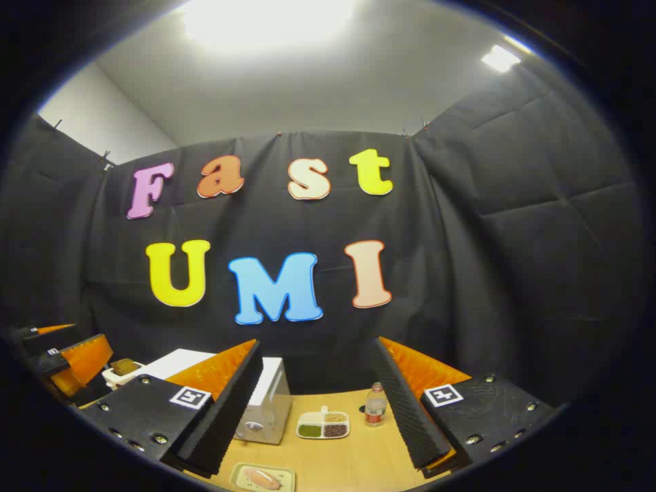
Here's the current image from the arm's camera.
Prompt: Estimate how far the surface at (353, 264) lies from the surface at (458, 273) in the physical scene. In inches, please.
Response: 16.2in

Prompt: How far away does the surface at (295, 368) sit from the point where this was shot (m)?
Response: 0.747m

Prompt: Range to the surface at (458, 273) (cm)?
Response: 69.2cm

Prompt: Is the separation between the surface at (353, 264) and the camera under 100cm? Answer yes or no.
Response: Yes

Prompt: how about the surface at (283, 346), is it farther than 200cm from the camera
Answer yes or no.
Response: No

